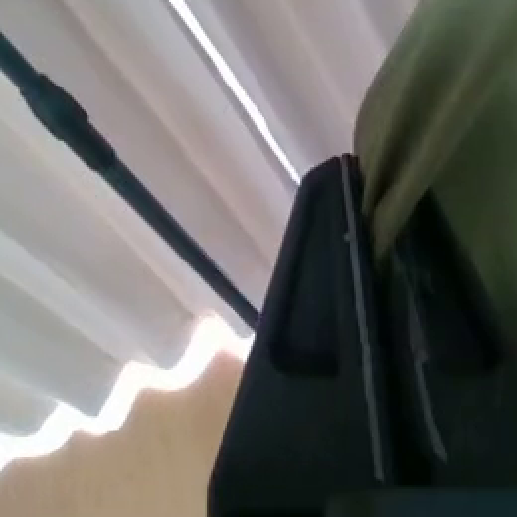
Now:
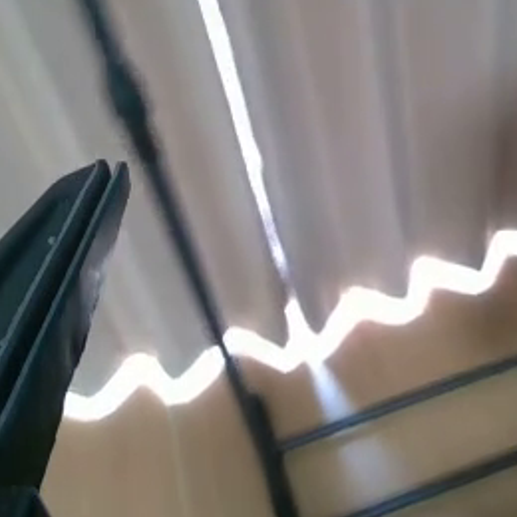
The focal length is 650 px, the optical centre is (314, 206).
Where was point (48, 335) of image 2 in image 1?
on the gripper
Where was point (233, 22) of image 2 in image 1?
out of view
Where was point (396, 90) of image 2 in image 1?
[389, 8]
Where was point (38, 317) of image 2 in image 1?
on the gripper
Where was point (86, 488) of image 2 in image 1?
[181, 455]
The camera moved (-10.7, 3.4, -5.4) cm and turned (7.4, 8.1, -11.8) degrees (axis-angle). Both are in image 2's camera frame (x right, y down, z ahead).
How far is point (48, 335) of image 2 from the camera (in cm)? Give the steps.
Match in image 1: it moves with the camera, so can't triangulate
Depth: about 13.2 cm
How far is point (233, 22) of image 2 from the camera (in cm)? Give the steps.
Match in image 1: out of view, so can't triangulate
Depth: about 83.8 cm
